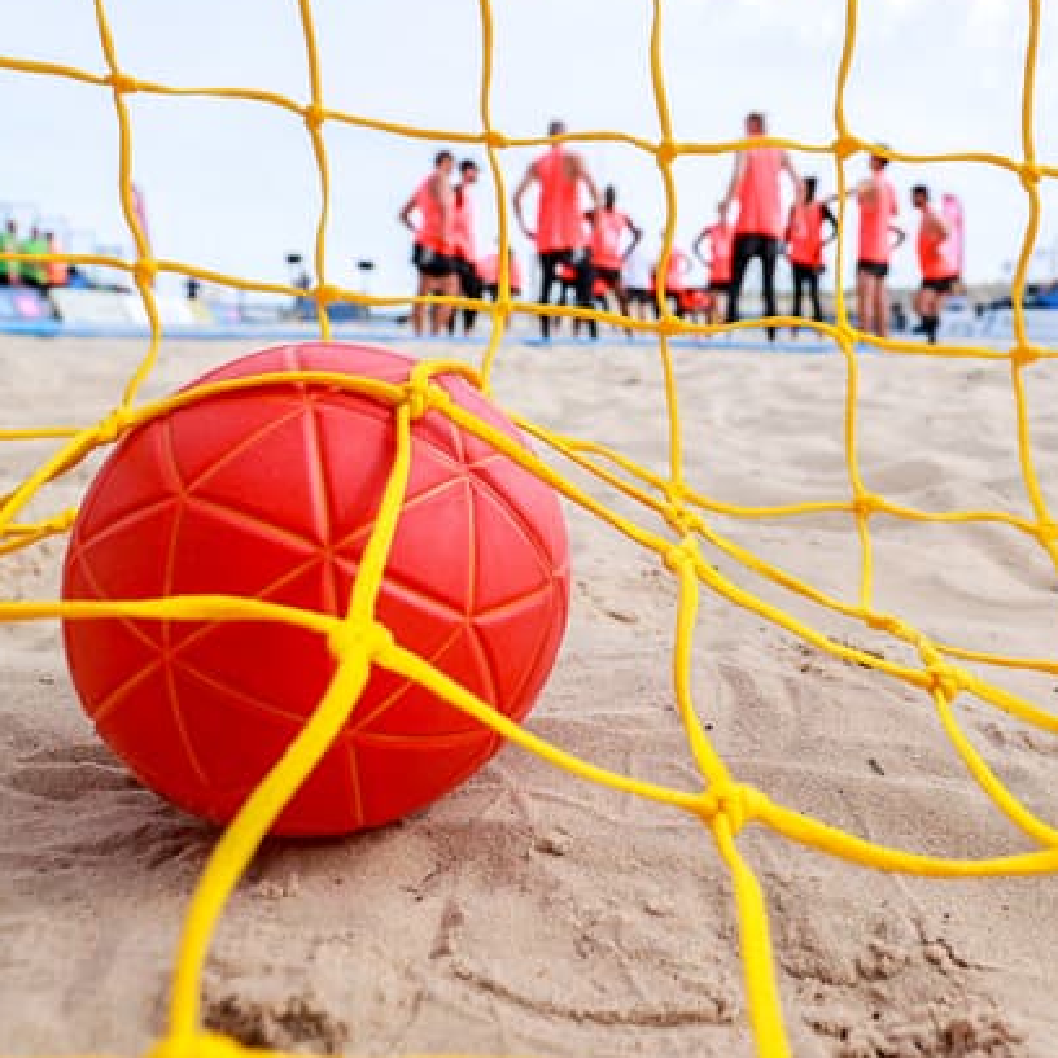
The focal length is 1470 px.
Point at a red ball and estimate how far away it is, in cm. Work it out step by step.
Location: (307, 551)
Endpoints: (68, 644), (566, 535)
Size in the image = √((566 - 68)² + (644 - 535)²) = 510 px
True size ≈ 17.0 cm
Depth = focal length × true size / size in the image = 1470 × 17.0 / 510 = 49.0 cm
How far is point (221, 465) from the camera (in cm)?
48.9
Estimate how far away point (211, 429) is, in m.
0.495
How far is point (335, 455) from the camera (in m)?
0.491
